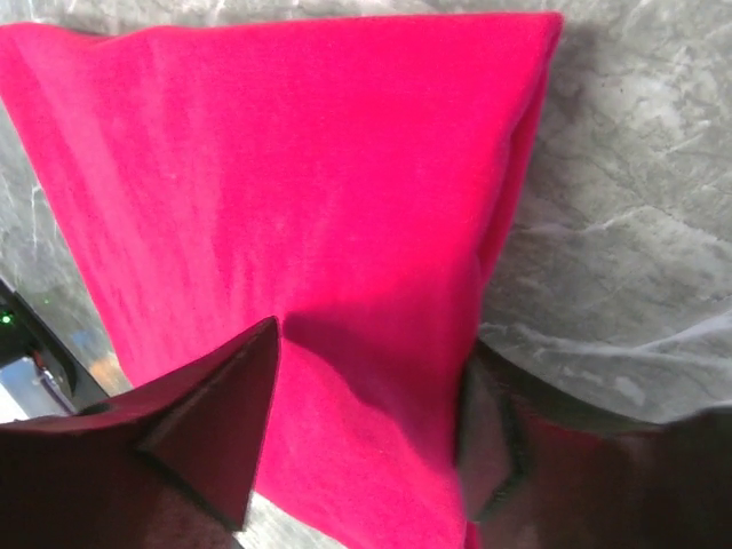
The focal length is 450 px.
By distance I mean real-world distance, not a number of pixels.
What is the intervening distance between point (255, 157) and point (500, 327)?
92 millimetres

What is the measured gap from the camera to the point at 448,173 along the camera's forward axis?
104 millimetres

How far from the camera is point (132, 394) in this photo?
0.084 m

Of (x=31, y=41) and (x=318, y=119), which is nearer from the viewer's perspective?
(x=318, y=119)

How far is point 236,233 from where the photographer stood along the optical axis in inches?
6.31

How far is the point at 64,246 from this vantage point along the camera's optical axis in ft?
1.127

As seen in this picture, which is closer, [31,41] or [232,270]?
[232,270]

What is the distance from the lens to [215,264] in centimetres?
17.6

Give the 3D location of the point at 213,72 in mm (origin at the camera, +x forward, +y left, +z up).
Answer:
(133, 48, 59)

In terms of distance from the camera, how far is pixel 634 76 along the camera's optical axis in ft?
0.302

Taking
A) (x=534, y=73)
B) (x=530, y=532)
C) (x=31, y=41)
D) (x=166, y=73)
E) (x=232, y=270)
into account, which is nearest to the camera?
(x=530, y=532)

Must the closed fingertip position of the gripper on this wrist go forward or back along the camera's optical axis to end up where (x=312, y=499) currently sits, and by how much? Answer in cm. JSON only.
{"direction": "forward", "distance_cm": 4.1}

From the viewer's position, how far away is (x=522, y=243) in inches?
4.81

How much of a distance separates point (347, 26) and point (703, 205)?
89 millimetres

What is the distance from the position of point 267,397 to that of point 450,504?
0.217ft

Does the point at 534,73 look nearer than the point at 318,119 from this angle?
Yes

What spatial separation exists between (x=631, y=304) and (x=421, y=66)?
77 millimetres

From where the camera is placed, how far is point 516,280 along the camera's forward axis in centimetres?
12.8

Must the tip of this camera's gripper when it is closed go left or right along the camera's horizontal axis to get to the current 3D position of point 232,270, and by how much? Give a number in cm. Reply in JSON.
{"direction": "left", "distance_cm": 4.8}

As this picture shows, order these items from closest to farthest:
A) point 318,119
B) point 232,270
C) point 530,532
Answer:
point 530,532
point 318,119
point 232,270

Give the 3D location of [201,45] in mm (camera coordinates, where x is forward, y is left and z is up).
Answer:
(132, 51, 67)

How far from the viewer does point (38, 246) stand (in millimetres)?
386

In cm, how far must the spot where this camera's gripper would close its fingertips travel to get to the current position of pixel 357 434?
3.8

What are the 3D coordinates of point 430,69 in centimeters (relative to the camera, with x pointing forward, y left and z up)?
(9.8, -1.2, 4.4)

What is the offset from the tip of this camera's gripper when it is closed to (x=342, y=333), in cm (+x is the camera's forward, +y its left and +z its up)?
(-0.7, 0.5, -0.1)

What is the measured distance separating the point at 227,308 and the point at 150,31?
0.333 ft

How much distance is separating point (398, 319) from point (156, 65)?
0.377 feet
